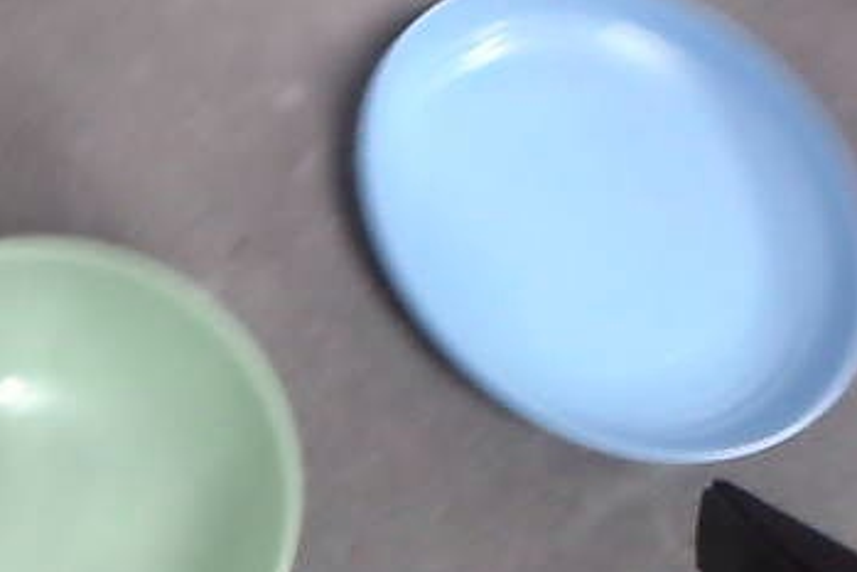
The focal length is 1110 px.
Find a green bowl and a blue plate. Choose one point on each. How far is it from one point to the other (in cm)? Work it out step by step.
Green bowl: pixel (62, 433), depth ≈ 35.3 cm
Blue plate: pixel (620, 212), depth ≈ 43.1 cm
Gap across the image ≈ 21.2 cm
Depth gap = 43.1 - 35.3 = 7.8 cm
Straight-line distance = √(gap across the image² + depth gap²) = √(21.2² + 7.8²) = 22.6 cm
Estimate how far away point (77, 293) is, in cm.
33.3
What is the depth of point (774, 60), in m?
0.492
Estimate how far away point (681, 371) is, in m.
0.405
